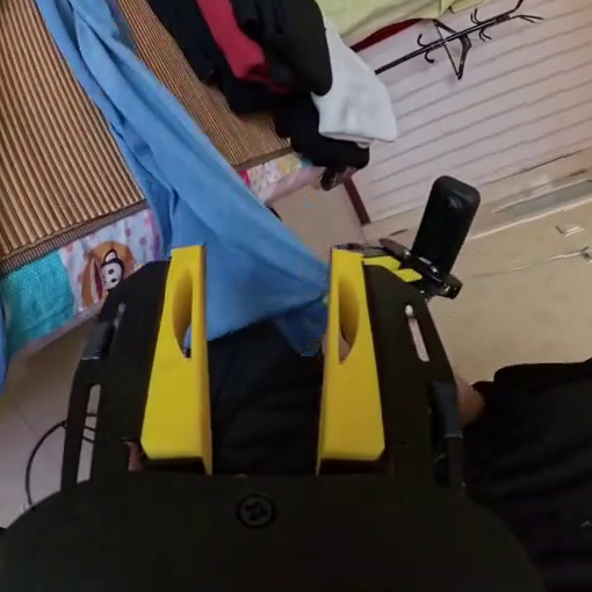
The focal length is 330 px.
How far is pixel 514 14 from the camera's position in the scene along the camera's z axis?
4.604 ft

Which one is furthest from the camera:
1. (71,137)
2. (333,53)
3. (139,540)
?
(333,53)

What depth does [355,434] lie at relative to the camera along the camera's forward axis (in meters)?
0.069

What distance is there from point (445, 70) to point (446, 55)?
0.116 m

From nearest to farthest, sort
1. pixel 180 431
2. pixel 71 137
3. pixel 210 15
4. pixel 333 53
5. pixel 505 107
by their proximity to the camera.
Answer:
pixel 180 431 → pixel 71 137 → pixel 210 15 → pixel 333 53 → pixel 505 107

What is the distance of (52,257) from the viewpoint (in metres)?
0.251

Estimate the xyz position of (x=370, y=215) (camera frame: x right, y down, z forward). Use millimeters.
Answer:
(676, -709, 2832)

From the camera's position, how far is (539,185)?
200.3 cm

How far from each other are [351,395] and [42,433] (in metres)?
1.124

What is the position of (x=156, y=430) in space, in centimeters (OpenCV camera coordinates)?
(-3.0, 3.0, 6.6)

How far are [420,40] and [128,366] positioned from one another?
8.283 feet

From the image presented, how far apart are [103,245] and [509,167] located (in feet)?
8.960

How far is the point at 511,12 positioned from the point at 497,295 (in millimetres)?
1991

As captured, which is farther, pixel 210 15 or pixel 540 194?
pixel 540 194

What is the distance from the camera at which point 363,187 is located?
2699 mm

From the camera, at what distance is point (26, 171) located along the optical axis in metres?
0.231

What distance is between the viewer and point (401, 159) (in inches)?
95.44

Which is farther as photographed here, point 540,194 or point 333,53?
point 540,194

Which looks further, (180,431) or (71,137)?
(71,137)

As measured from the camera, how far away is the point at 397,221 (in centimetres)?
272.8

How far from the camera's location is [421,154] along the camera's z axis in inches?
91.65

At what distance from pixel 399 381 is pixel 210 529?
5.5cm

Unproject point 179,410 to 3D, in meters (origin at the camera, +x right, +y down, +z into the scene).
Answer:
(-0.026, 0.026, 0.070)
